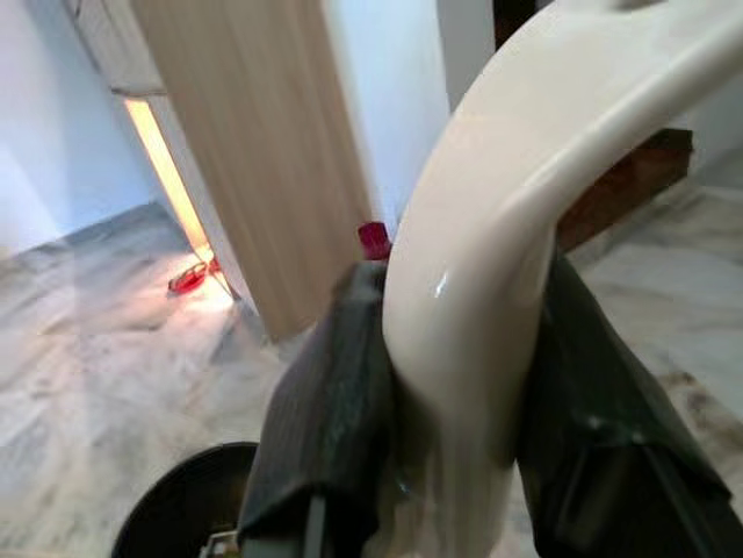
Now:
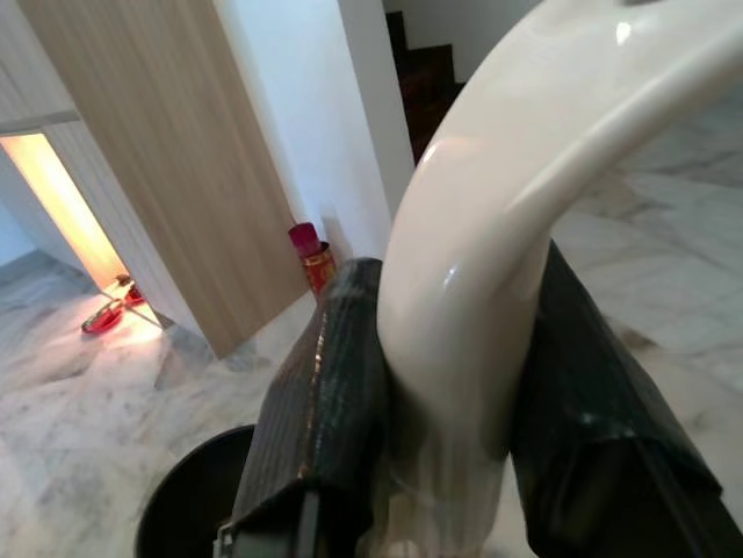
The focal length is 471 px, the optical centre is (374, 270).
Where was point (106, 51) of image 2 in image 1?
[197, 28]
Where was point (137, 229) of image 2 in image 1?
[210, 207]
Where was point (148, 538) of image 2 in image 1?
[135, 533]
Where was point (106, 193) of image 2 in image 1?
[188, 167]
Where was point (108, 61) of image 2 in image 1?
[198, 38]
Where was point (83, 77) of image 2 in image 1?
[172, 53]
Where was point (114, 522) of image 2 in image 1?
[142, 485]
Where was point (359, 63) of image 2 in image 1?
[450, 59]
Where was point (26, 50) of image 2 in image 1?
[128, 24]
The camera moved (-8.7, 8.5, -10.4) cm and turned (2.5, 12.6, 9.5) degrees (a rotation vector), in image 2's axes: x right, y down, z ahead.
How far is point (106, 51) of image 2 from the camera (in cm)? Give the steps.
In image 1: (197, 28)
Lens distortion: small
With the camera's turn undone = (197, 28) rotated by (-2.5, -12.6, -9.5) degrees = (30, 69)
Parallax in x = 30 - 106 = -76 px
Pixels from centre = 30 - 374 = -344 px
Depth = (focal length * move right - pixels from centre * move ahead) / parallax = (471 * (-8.7) - (-344) * (-10.4)) / (-76) = (-4097.7 - 3577.6) / (-76) = -7675.3 / (-76) = 101.0 cm
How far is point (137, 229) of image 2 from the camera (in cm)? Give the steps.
In image 1: (210, 207)
Lens distortion: small
With the camera's turn undone = (210, 207) rotated by (-2.5, -12.6, -9.5) degrees = (76, 262)
Parallax in x = 76 - 137 = -61 px
Pixels from centre = 76 - 374 = -298 px
Depth = (focal length * move right - pixels from centre * move ahead) / parallax = (471 * (-8.7) - (-298) * (-10.4)) / (-61) = (-4097.7 - 3099.2) / (-61) = -7196.9 / (-61) = 118.0 cm
